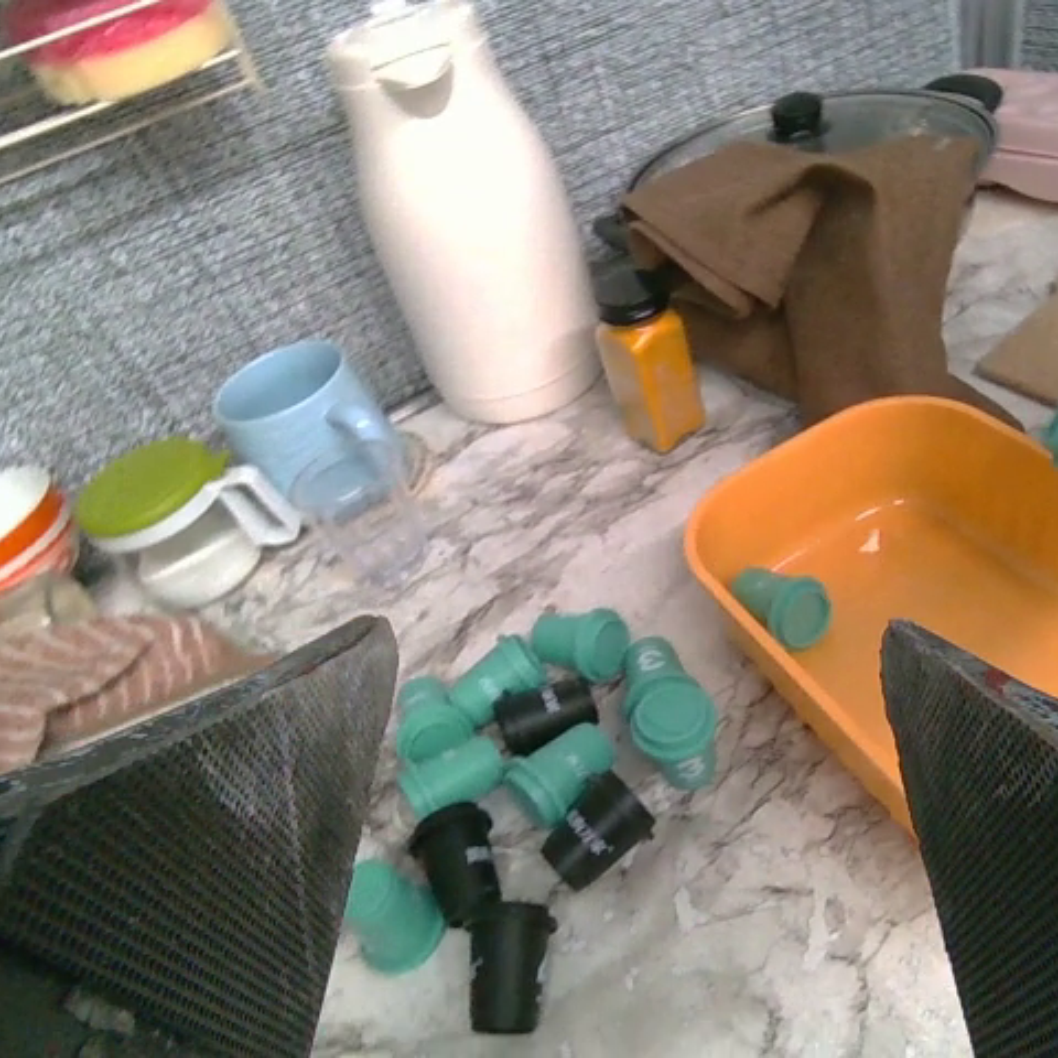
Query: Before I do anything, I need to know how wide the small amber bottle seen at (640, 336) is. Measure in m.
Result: 0.05 meters
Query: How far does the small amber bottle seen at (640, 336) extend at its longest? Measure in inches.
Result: 4 inches
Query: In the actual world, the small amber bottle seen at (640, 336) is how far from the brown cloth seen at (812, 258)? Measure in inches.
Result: 4 inches
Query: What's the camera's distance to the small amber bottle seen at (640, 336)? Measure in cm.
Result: 50 centimeters
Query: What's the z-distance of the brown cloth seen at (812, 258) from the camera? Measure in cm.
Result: 48 centimeters
